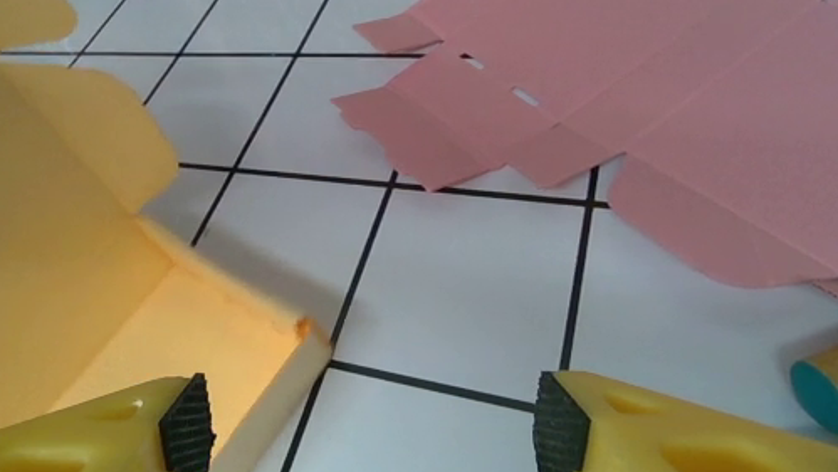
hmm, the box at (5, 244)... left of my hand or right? Left
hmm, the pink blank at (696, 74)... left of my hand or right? Right
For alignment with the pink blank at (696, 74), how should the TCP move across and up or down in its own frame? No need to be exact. Right by 17 cm / down by 4 cm
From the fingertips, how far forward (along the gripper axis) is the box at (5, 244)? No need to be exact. 16 cm
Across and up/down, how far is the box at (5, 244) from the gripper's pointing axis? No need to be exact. Left by 14 cm / down by 8 cm
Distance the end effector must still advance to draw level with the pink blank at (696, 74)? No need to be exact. 25 cm
